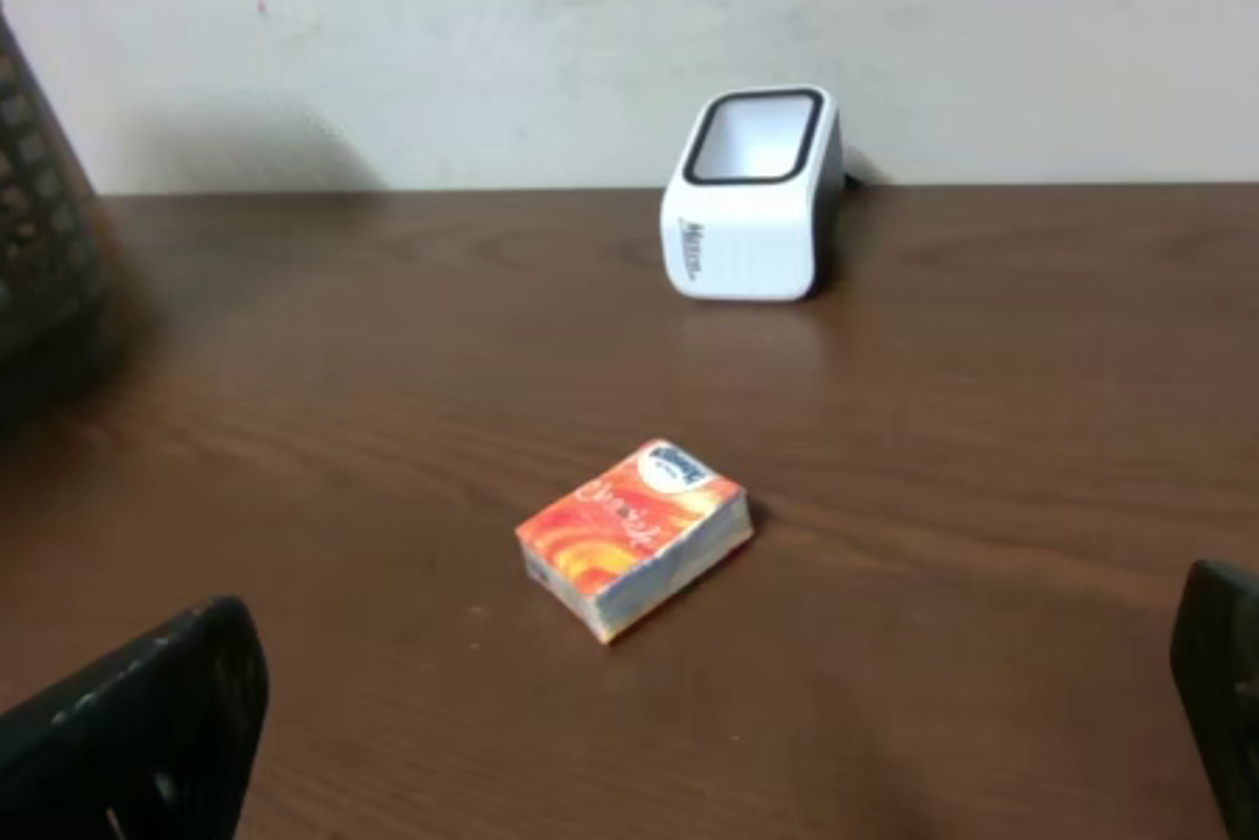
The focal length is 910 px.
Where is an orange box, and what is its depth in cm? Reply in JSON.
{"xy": [622, 544], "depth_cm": 32.2}
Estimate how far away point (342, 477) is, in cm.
43.6
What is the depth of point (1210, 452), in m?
0.348
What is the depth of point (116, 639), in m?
0.365
